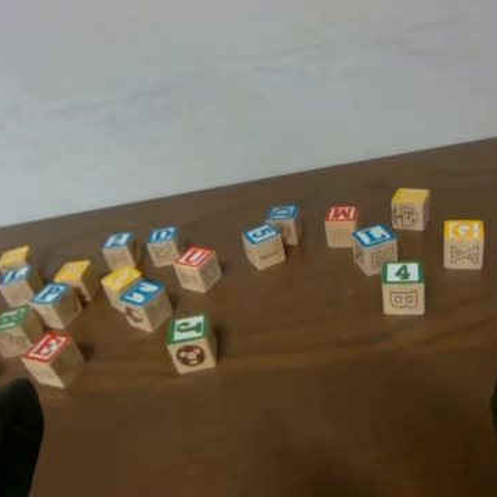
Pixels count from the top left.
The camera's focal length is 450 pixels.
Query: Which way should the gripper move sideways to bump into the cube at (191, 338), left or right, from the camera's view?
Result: Left
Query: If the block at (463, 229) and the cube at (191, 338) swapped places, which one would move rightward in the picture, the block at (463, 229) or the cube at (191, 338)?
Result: The cube
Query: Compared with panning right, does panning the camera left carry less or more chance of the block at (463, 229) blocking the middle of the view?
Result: Less
